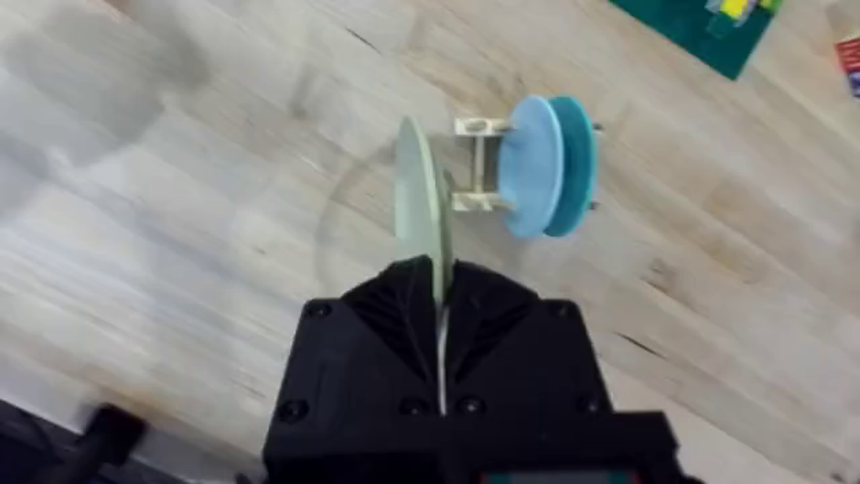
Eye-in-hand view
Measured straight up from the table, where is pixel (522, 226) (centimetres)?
7.0
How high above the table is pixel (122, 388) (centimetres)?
0.0
